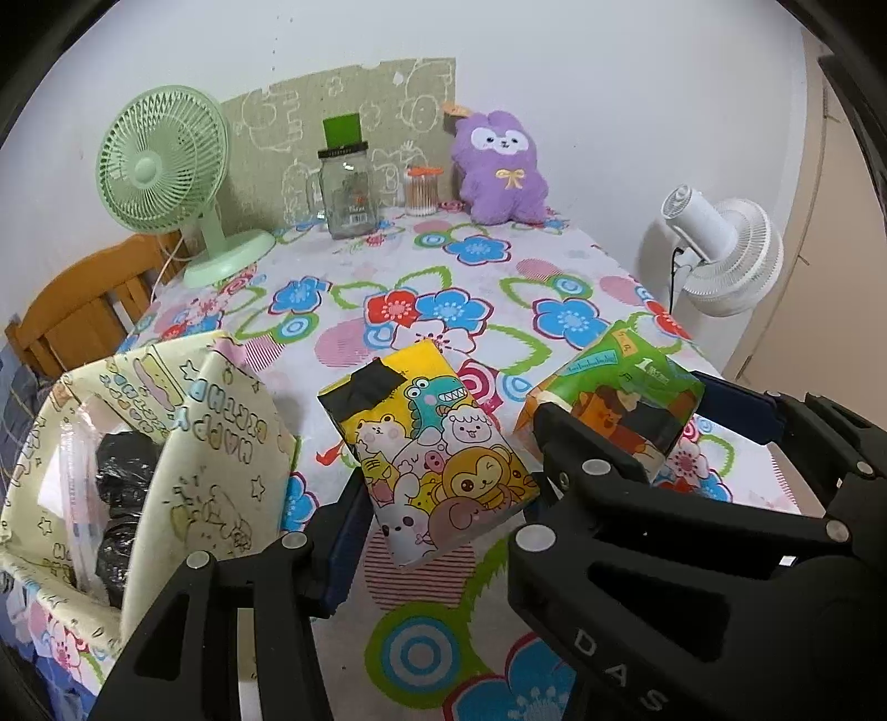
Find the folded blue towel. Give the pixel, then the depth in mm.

not in the image

Is a yellow tissue pack visible?

yes

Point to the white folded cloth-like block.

not in the image

Where in the image do you see a purple plush toy, and how far from the camera (in mm)?

(502, 167), 419 millimetres

